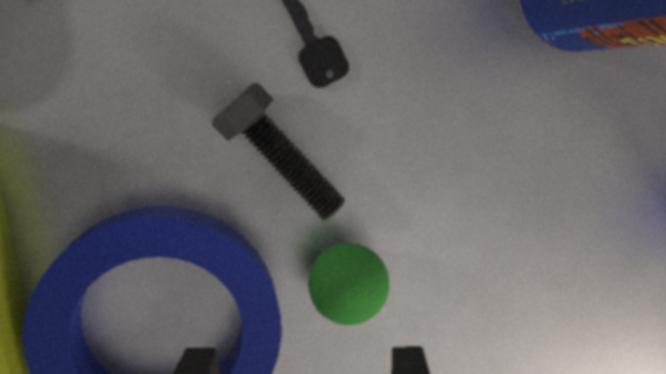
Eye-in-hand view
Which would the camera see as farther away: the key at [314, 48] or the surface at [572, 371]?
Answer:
the surface at [572, 371]
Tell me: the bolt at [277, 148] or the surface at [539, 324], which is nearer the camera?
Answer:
the bolt at [277, 148]
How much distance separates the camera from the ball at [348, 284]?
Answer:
27 cm
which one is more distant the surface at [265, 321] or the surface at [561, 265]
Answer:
the surface at [561, 265]
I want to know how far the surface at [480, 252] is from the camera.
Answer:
32 cm
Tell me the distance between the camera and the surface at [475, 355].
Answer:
34 cm
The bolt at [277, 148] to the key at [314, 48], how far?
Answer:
5 cm
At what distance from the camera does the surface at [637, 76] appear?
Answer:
32 cm
